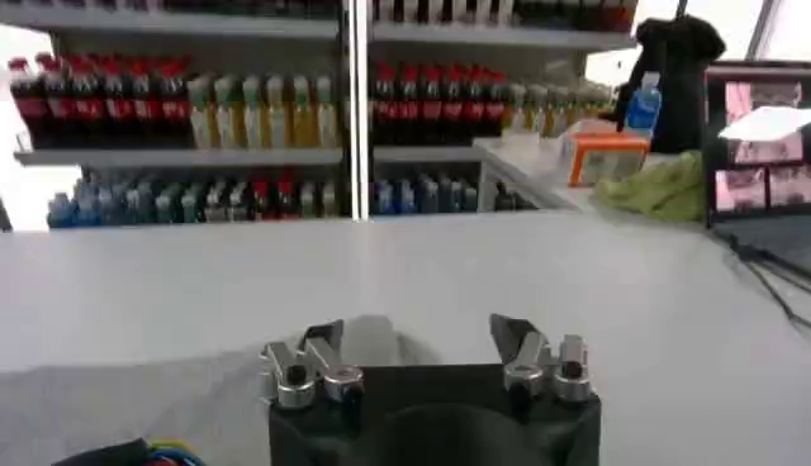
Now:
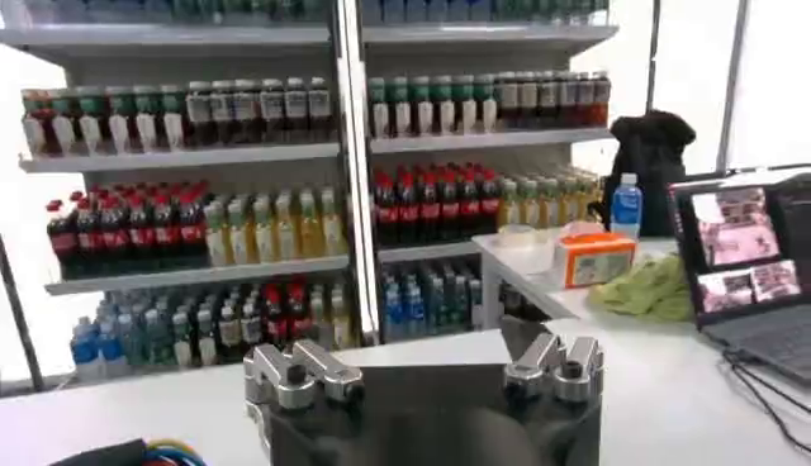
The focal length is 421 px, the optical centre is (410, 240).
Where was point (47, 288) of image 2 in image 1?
[17, 156]
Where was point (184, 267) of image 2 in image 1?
[166, 147]
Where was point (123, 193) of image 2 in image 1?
[97, 60]
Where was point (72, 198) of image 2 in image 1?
[39, 59]
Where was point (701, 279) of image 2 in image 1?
[719, 175]
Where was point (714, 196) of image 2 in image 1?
[748, 87]
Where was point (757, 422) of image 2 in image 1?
[761, 303]
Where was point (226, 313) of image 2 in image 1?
[211, 201]
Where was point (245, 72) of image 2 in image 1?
out of view
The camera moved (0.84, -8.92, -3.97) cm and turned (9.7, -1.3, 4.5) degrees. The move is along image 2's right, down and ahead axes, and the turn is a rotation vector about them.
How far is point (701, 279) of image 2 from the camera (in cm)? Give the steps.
In image 1: (719, 175)
Lens distortion: small
Without the rotation = (719, 175) rotated by (-9.7, 1.3, -4.5) degrees = (725, 222)
Shift in y = 222 - 279 = -57 px
Pixels from centre = 222 - 240 = -18 px
Depth = (focal length · move down - pixels from centre · move ahead) / shift = (421 · (-8.92) - (-18) · (-3.97)) / (-57) = (-3755.32 - 71.46) / (-57) = -3826.78 / (-57) = 67.1 cm
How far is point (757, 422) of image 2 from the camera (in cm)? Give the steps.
In image 1: (761, 303)
Lens distortion: small
Without the rotation = (761, 303) rotated by (-9.7, 1.3, -4.5) degrees = (798, 350)
Shift in y = 350 - 422 = -72 px
Pixels from centre = 350 - 240 = 110 px
Depth = (focal length · move down - pixels from centre · move ahead) / shift = (421 · (-8.92) - 110 · (-3.97)) / (-72) = (-3755.32 - (-436.7)) / (-72) = -3318.62 / (-72) = 46.1 cm
